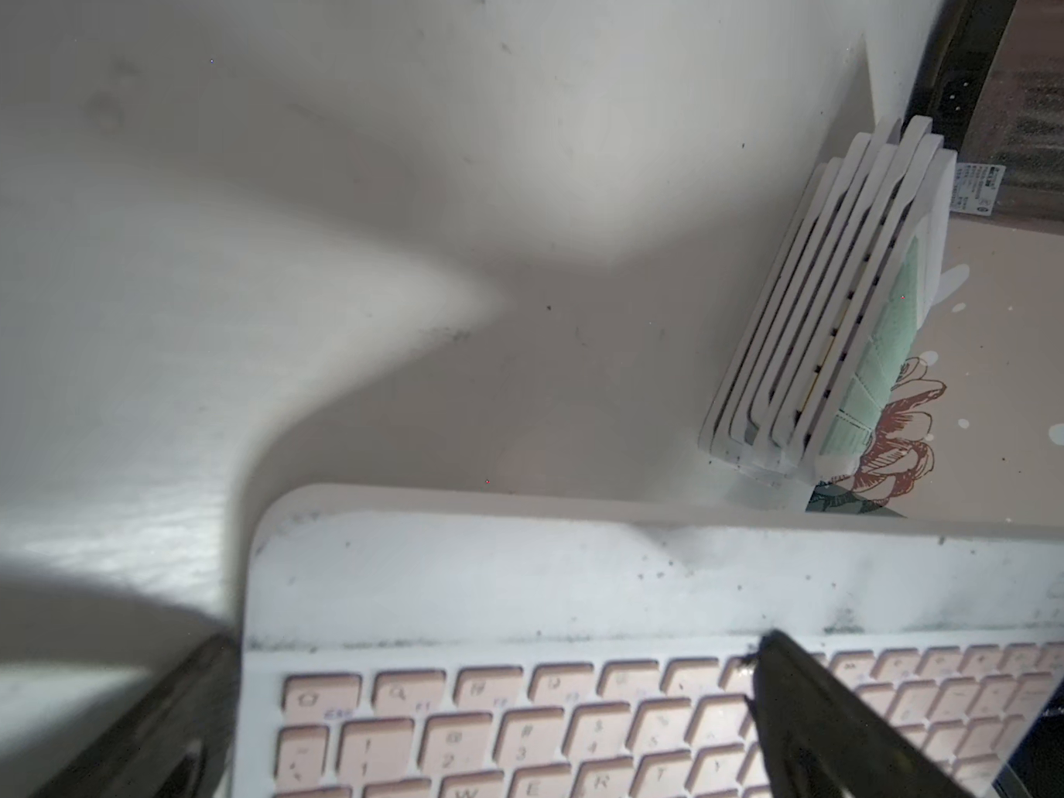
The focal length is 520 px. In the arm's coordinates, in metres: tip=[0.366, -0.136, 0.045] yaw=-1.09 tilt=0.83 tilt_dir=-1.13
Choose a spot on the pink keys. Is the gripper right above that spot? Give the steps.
Pink keys: at (476, 757)
Spot straight below the gripper: (482, 645)
Error right in the picture ≈ -0.004 m
Error up in the picture ≈ -0.027 m
Picture right, in the arm's axes = (cos(yaw), sin(yaw)) = (cos(-1.09), sin(-1.09)) = (0.462, -0.887)
Picture up, in the arm's axes = (-sin(yaw), cos(yaw)) = (0.887, 0.462)
Move = error right × picture right + error up × picture up = -0.004 × (0.462, -0.887) + (-0.027) × (0.887, 0.462) = (-0.026, -0.009) m
Target = tip + move = (0.366, -0.136) + (-0.026, -0.009) = (0.340, -0.145) m
Distance to move = √((-0.026)² + (-0.009)²) = 0.028 m
Lined up (within 0.02 m)? 0.028 ≥ 0.02, so no
